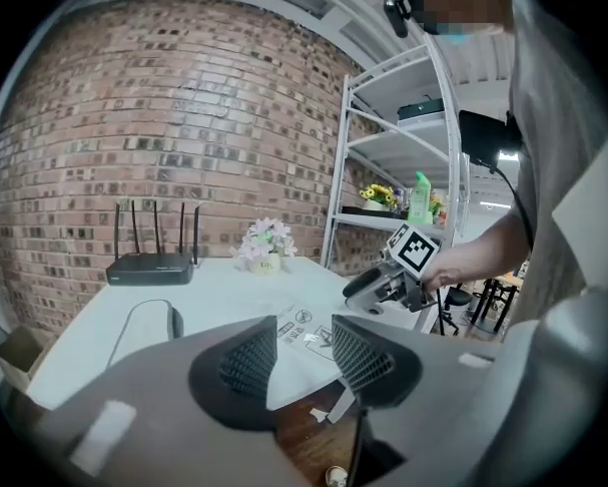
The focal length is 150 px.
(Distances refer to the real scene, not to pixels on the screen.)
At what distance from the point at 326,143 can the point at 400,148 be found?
0.412 meters

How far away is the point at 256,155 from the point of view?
0.601m

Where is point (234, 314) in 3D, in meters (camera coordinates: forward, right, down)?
(0.299, -0.152, 0.157)

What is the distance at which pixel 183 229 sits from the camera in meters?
0.514

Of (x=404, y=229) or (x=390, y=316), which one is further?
(x=390, y=316)

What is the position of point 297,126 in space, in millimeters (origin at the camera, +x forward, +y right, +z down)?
(662, -29, -604)

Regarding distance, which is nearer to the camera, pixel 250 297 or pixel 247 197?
pixel 250 297

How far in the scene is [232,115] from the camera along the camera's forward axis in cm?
49.7

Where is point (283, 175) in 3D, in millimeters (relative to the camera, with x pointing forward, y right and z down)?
(690, -97, -329)

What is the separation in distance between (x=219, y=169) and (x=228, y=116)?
0.813 feet

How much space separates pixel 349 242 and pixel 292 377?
0.941m

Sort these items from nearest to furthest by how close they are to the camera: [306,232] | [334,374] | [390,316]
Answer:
[334,374]
[390,316]
[306,232]

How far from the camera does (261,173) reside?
0.634 metres

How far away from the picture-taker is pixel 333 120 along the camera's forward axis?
75.7 centimetres

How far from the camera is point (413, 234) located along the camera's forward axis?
21.8 cm

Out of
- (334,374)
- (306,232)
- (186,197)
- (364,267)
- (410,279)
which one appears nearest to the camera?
(334,374)

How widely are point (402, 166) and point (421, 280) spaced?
992mm

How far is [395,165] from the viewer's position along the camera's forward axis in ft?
2.914

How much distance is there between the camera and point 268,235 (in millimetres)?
490

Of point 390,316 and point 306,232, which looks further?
point 306,232

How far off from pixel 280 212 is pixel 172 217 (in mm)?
479

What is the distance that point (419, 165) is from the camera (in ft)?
2.503

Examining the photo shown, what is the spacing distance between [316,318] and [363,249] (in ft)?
3.040
